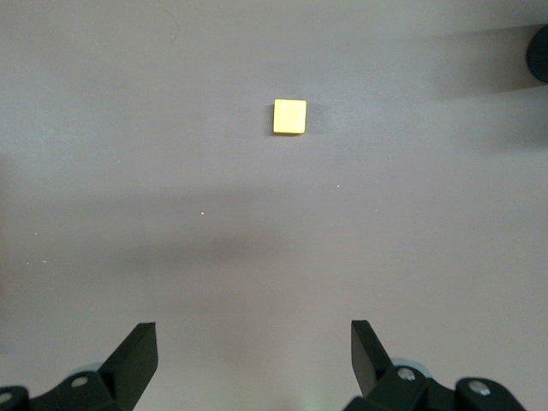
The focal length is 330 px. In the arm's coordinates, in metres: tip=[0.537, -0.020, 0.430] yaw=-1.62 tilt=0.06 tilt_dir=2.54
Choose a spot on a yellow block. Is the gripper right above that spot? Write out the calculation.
Yellow block: pixel (289, 111)
Where the gripper would land: (275, 200)
Error right in the image ≈ 0.025 m
Error up in the image ≈ 0.147 m
Image right, in the arm's axes = (cos(yaw), sin(yaw)) = (cos(-1.62), sin(-1.62)) = (-0.049, -0.999)
Image up, in the arm's axes = (-sin(yaw), cos(yaw)) = (0.999, -0.049)
Move = error right · image right + error up · image up = 0.025 · (-0.049, -0.999) + 0.147 · (0.999, -0.049) = (0.146, -0.032) m
New position = tip + move = (0.537, -0.020) + (0.146, -0.032) = (0.683, -0.052) m
Length of the move = √(0.146² + (-0.032)²) = 0.149 m
Lined up (within 0.02 m)? 0.149 ≥ 0.02, so no
